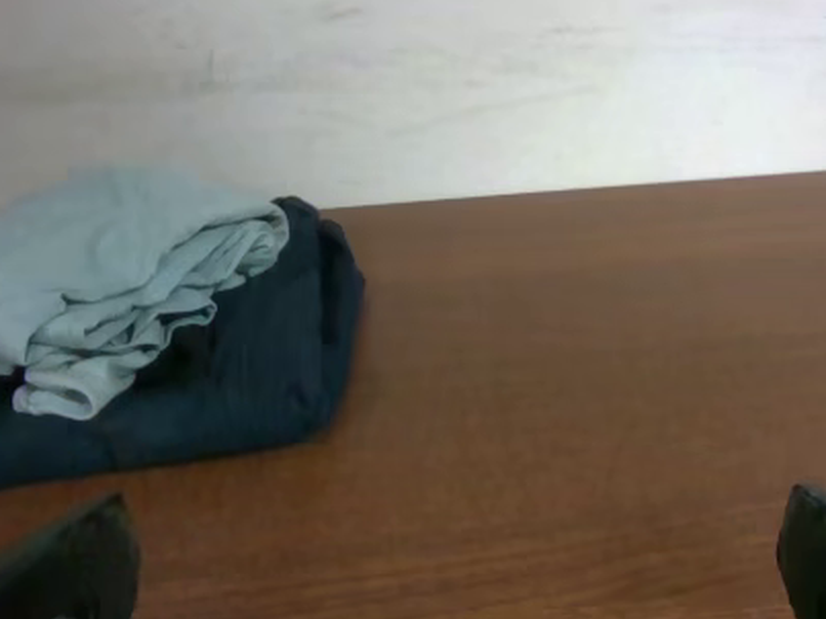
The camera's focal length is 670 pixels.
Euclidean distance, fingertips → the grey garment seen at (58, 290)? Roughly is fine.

30cm

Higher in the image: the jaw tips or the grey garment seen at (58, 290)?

the grey garment seen at (58, 290)

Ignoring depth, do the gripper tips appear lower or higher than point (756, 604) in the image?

higher

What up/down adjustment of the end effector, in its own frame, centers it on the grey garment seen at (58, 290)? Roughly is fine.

down by 7cm

